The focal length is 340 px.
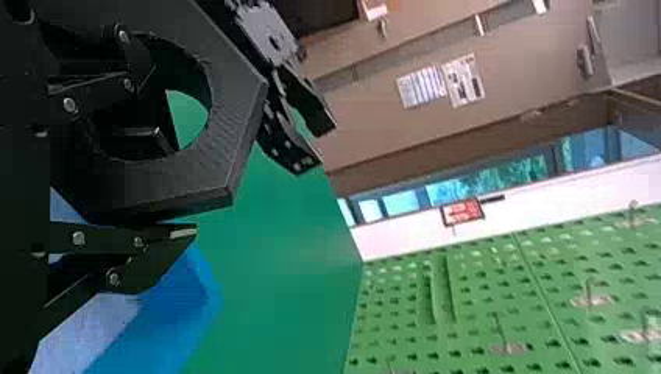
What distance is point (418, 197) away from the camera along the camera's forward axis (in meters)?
3.38

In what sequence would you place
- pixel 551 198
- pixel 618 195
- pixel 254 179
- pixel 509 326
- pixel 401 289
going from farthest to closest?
pixel 551 198 → pixel 618 195 → pixel 401 289 → pixel 509 326 → pixel 254 179

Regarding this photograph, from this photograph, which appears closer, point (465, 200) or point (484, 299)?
point (484, 299)

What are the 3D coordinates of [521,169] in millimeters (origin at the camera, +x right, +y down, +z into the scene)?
(1658, -184, 2932)

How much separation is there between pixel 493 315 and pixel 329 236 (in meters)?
0.47

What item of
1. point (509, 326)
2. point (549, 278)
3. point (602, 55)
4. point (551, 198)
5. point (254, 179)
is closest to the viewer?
point (254, 179)

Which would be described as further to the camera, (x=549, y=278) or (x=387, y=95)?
(x=387, y=95)

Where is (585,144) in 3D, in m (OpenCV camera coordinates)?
(1.859, -0.338, 2.445)

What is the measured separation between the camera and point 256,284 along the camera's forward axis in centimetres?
60.2

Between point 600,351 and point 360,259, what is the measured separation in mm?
699

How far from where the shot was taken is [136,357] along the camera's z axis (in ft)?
1.03

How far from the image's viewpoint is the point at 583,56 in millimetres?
1967

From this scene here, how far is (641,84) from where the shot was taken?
2005 mm

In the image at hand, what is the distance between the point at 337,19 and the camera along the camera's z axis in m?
2.29

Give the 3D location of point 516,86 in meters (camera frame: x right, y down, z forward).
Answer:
(1.203, -0.676, 2.176)

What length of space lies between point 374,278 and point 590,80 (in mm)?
1967

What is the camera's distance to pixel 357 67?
245.9 cm

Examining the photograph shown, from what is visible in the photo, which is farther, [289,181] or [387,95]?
[387,95]

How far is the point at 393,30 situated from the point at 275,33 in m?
2.33

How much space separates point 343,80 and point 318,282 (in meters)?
1.99

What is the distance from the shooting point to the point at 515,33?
2.09 meters

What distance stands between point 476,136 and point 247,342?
7.394ft

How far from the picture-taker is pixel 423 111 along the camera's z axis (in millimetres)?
2405
